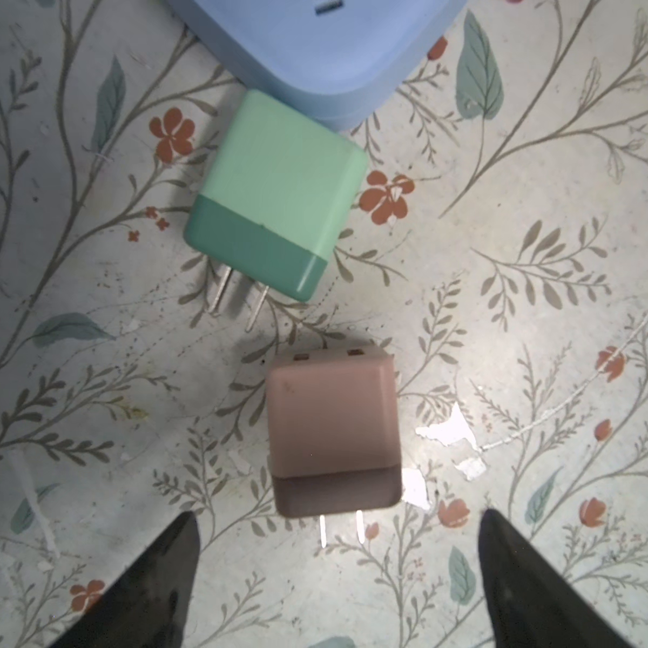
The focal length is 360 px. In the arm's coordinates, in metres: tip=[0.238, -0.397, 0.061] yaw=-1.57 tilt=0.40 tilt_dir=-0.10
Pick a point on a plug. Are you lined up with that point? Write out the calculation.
Plug: pixel (270, 210)
Going straight down, the gripper lands at: (331, 495)
Error right in the picture ≈ -0.017 m
Error up in the picture ≈ 0.080 m
Picture right, in the arm's axes = (cos(yaw), sin(yaw)) = (cos(-1.57), sin(-1.57)) = (0.001, -1.000)
Picture up, in the arm's axes = (-sin(yaw), cos(yaw)) = (1.000, 0.001)
Move = error right × picture right + error up × picture up = -0.017 × (0.001, -1.000) + 0.080 × (1.000, 0.001) = (0.080, 0.017) m
Goal = tip + move = (0.238, -0.397) + (0.080, 0.017) = (0.318, -0.380) m
Length of the move = √(0.080² + 0.017²) = 0.082 m
Lined up (within 0.02 m)? 0.082 ≥ 0.02, so no
